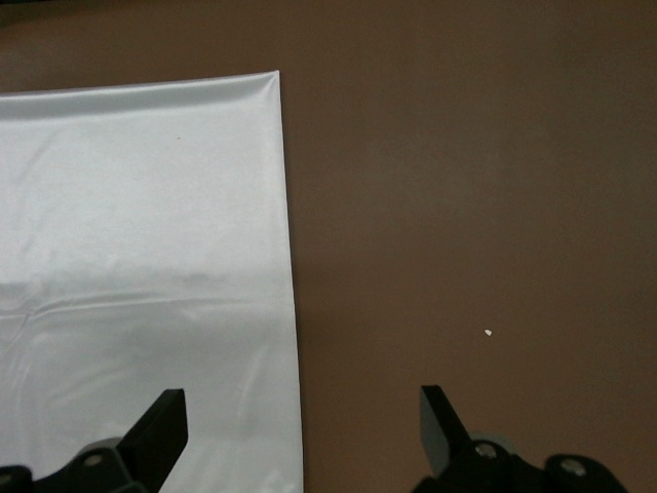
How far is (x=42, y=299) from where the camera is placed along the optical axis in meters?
0.622

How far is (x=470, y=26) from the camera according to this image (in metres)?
0.571

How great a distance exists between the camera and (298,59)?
1.914ft

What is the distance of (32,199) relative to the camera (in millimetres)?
612

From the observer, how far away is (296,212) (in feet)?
1.966

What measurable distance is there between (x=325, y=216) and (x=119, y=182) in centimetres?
32.1

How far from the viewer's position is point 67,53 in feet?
1.952

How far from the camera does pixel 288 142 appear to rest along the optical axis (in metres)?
0.593

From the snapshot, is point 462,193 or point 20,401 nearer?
point 462,193

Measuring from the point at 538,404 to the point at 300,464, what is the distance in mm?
382

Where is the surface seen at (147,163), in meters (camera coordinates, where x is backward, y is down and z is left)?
(-0.602, -0.128, 0.280)

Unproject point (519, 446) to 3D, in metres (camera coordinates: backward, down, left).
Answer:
(-0.610, 0.307, -0.293)

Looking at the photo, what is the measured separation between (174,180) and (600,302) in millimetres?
669

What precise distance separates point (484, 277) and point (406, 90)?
0.300 metres

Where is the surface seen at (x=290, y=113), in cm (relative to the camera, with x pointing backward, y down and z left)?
(-58.9, -20.0, 6.1)

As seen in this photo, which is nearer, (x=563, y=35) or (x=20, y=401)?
(x=563, y=35)

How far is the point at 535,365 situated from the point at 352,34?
0.566 m

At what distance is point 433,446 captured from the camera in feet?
0.450

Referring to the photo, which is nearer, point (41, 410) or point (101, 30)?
point (101, 30)

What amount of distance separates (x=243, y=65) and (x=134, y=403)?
21.73 inches

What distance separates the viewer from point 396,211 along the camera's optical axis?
593 millimetres
